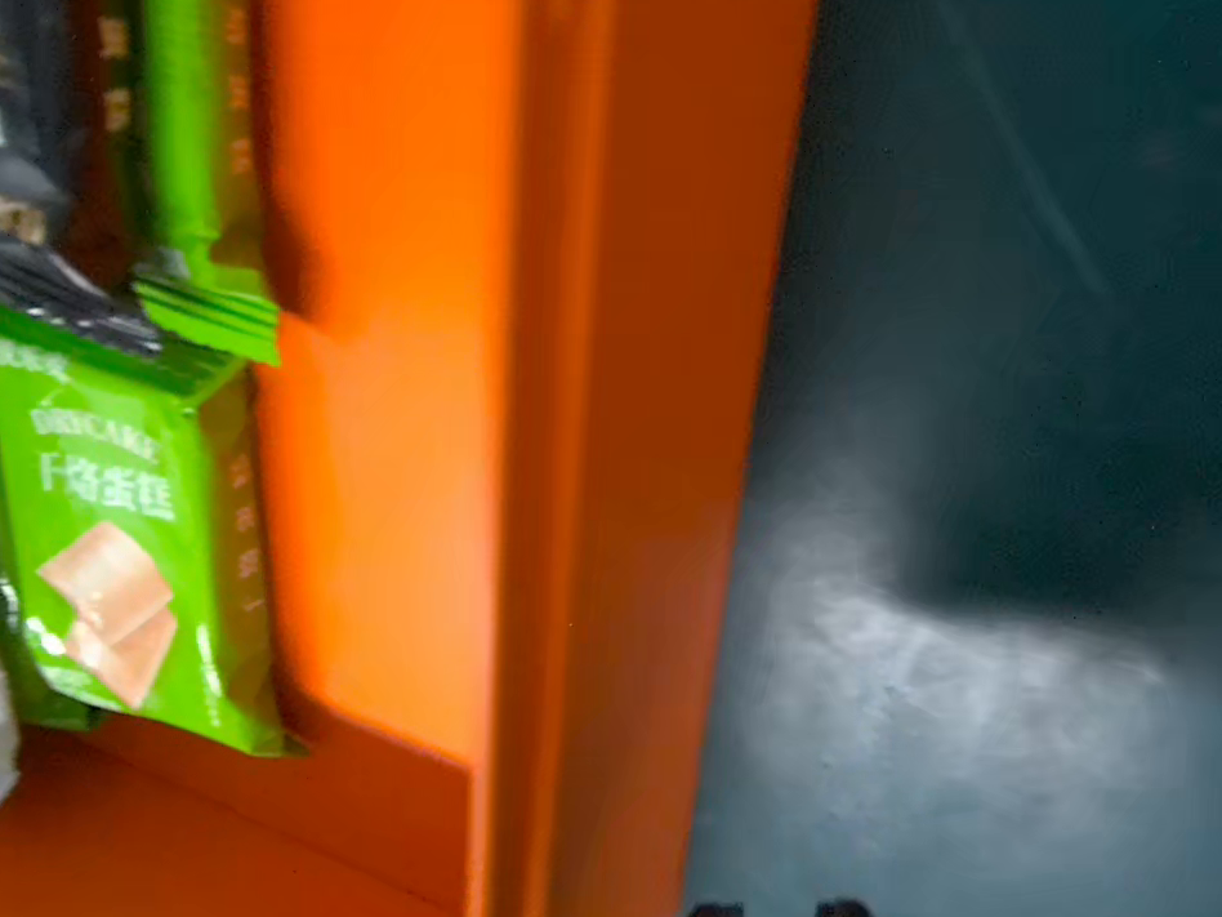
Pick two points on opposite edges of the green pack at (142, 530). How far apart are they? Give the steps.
Physical span ~ 4.4 cm
Opposite edges: (14, 546), (258, 517)
Apparent span = sqrt((258 - 14)**2 + (546 - 517)**2) = 246 px
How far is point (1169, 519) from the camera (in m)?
0.11
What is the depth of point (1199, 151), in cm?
9.9
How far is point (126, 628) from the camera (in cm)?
15.1
